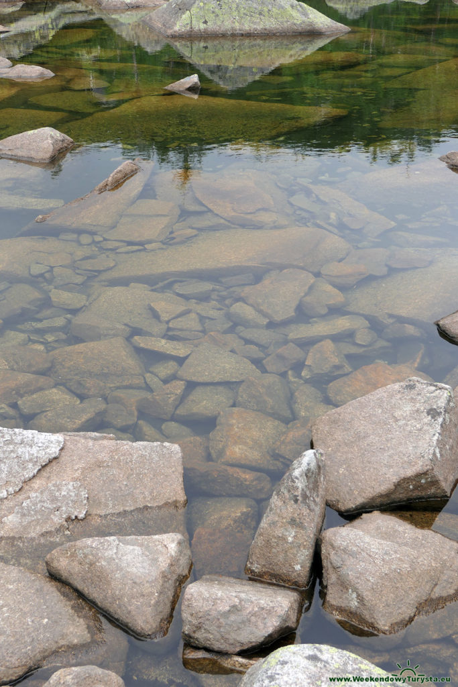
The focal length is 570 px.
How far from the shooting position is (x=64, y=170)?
28.3ft

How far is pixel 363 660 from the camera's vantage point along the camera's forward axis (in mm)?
2350

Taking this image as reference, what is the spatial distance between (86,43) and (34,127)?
935 cm

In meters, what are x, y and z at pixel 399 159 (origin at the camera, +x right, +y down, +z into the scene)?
(2.63, -2.83, 8.77)

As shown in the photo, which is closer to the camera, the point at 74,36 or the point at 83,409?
the point at 83,409

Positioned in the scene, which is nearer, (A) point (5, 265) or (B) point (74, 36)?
(A) point (5, 265)

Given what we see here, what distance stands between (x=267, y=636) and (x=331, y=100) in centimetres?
1117

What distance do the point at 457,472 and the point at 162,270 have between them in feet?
12.2

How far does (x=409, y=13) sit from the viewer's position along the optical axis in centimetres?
2277

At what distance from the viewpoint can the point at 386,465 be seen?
11.4ft

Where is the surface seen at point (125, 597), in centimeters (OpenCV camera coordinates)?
(-51, 126, 282)

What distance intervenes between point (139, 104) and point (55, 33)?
1040 centimetres

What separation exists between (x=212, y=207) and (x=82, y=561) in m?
5.39

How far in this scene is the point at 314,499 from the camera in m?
3.17

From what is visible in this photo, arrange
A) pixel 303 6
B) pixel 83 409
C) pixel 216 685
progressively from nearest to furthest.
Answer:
pixel 216 685
pixel 83 409
pixel 303 6

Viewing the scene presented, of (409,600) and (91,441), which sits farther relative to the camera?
(91,441)

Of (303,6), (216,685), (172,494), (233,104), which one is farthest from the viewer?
(303,6)

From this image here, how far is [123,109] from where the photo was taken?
11.1 metres

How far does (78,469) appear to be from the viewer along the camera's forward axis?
3391 mm

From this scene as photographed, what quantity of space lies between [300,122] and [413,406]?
799 cm

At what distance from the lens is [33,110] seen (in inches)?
434

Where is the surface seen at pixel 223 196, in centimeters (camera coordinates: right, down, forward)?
(-7, -197, 765)

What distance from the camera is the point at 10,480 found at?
10.7 feet
